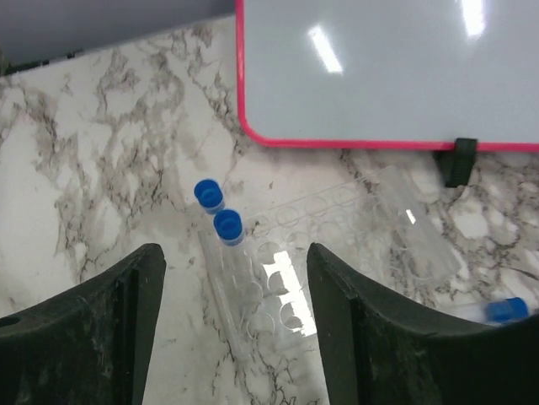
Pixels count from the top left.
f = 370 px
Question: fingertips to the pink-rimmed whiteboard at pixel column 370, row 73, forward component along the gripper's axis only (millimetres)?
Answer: 143 mm.

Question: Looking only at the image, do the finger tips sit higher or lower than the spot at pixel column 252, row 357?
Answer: Higher.

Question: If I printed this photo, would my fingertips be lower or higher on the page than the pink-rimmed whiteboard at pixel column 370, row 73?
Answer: Lower.

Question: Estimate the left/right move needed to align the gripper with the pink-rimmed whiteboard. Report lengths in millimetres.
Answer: 88 mm to the right.

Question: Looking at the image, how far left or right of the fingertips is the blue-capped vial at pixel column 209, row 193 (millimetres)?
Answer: 13 mm to the left.

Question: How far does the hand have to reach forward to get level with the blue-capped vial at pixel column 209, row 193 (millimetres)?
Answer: 34 mm.

